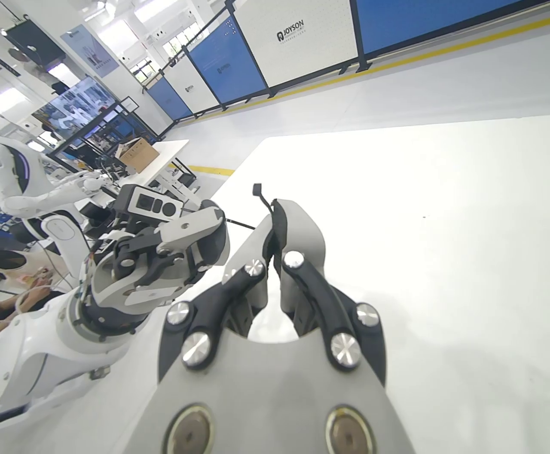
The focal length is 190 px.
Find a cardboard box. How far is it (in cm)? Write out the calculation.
Position in the image: (136, 153)
Endpoints: (125, 163), (146, 142)
Size in the image = √((146 - 125)² + (163 - 142)²) = 30 px
Actual size ≈ 21.9 cm
Distance from the camera = focal length · actual size / size in the image = 190 · 21.9 / 30 = 138.7 cm
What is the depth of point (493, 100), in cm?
114.7
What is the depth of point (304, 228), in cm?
10.5
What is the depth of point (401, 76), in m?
1.682
